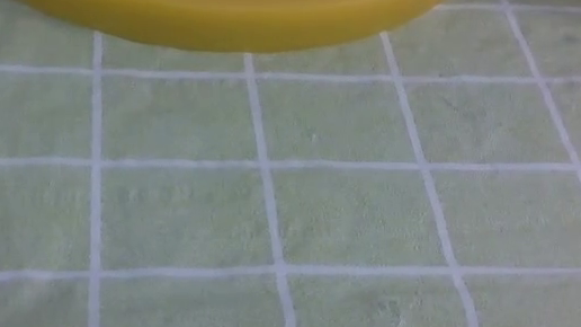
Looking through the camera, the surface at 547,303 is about 25.7 centimeters away.
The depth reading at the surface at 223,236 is 25.8 centimeters.
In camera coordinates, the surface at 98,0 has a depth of 29.8 centimeters.
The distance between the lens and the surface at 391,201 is 27.4 centimeters.
